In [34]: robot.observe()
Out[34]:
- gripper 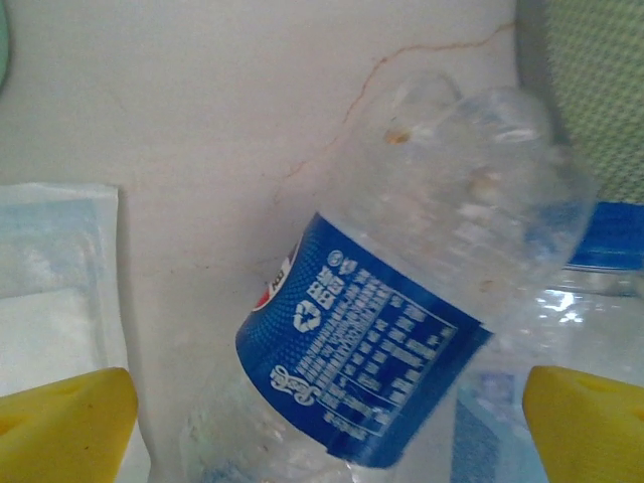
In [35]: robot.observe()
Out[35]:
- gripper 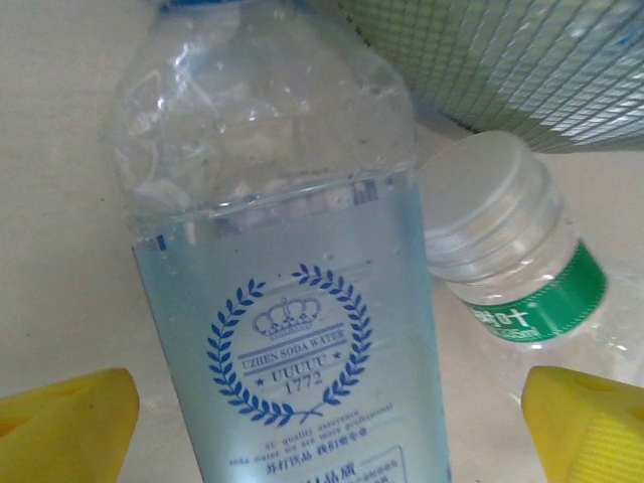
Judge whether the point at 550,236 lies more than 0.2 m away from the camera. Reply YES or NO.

NO.

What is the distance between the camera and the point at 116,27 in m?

Around 0.096 m.

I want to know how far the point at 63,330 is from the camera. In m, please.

Around 0.103 m.

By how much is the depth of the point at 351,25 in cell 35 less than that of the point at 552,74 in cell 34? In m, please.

0.033 m.

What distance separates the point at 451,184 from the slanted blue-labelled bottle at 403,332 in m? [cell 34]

Around 0.033 m.

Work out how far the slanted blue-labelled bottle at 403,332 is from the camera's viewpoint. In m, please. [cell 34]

Around 0.083 m.

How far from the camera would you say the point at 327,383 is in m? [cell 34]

Around 0.085 m.

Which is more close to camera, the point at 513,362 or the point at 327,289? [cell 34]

The point at 327,289.

